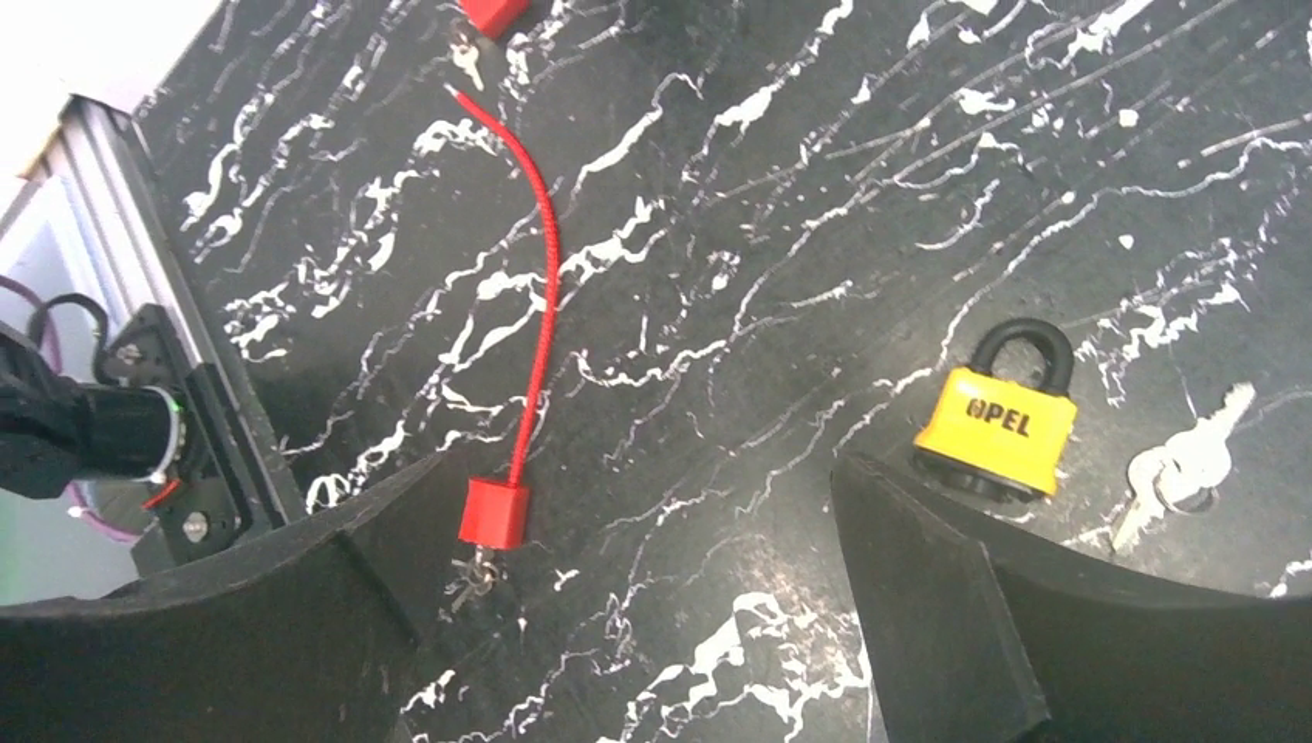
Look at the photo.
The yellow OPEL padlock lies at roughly 238 mm from the camera.
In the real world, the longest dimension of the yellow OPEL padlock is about 68 mm.
